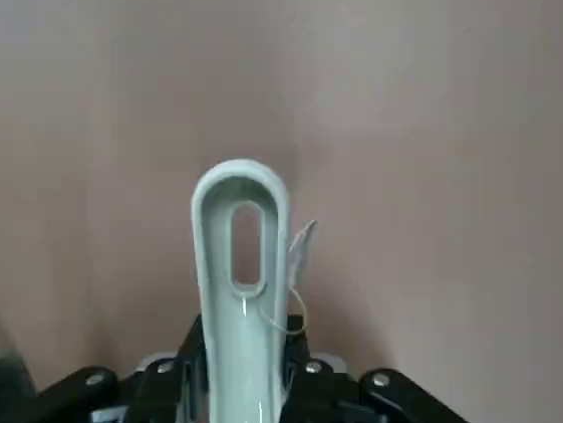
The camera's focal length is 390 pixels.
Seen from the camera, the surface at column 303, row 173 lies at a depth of 10.1 in.
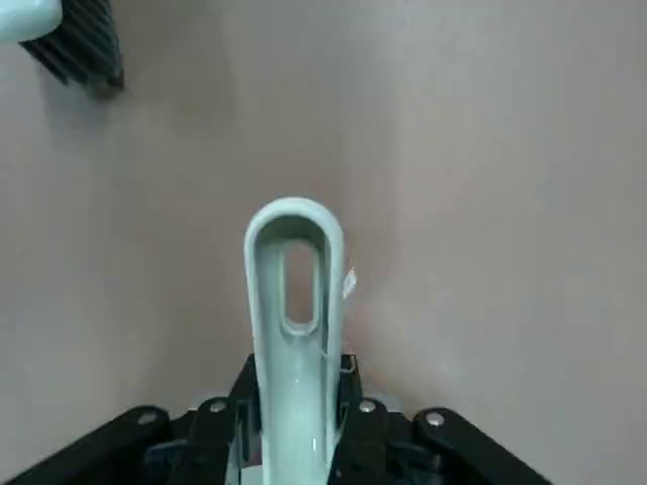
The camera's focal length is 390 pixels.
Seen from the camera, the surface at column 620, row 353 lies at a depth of 8.7 in.
